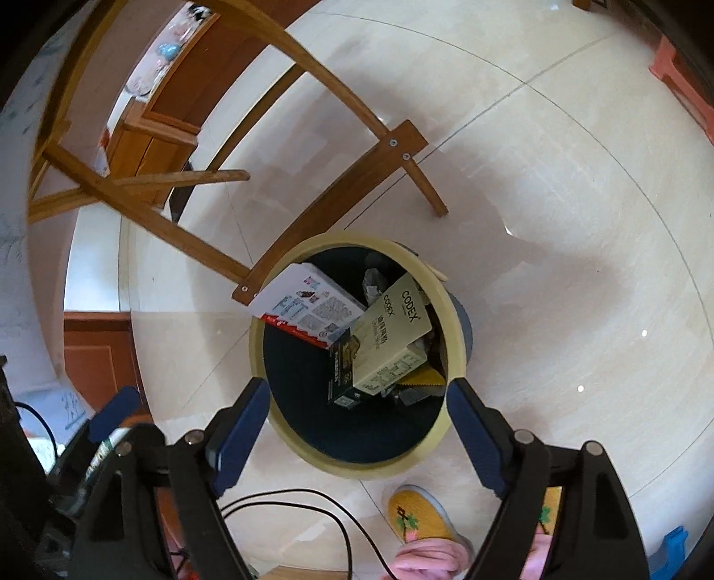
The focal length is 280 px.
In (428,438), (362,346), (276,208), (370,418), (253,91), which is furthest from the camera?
(253,91)

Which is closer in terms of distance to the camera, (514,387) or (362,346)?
(362,346)

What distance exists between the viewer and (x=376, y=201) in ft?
1.61

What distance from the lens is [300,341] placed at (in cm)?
35.5

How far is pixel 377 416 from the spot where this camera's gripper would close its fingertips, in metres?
0.25

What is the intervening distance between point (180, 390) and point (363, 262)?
1.12 metres

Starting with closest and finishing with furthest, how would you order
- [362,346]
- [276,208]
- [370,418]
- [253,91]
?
[362,346] < [370,418] < [276,208] < [253,91]

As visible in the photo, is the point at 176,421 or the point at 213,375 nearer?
the point at 213,375

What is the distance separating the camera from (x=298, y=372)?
0.34m

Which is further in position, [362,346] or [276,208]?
[276,208]

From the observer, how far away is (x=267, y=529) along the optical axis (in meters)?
0.69

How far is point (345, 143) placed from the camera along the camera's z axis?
21.37 inches

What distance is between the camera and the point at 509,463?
0.226 ft

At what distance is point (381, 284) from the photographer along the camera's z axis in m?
0.34

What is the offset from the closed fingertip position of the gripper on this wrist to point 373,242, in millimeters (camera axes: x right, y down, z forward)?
(12, -90, 94)

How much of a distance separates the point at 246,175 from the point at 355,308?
65.0 cm

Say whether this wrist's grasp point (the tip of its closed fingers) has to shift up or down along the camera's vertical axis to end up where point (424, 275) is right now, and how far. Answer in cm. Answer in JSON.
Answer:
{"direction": "up", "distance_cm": 6.0}

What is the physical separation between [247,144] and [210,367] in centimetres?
76.9

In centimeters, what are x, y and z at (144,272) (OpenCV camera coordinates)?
(-138.4, -22.6, 136.0)

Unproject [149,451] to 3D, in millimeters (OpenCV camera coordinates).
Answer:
(-80, 55, 70)

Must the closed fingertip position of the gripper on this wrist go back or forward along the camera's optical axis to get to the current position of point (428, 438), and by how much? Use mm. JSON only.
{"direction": "forward", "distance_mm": 66}

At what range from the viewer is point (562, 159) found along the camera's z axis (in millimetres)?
311

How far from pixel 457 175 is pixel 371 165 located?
182 millimetres

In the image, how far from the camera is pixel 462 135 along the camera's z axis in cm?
40.2

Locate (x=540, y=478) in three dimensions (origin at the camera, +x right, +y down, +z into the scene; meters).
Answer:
(0.056, 0.053, 0.057)

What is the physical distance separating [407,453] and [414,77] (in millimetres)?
701

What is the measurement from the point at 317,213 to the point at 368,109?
0.532 feet
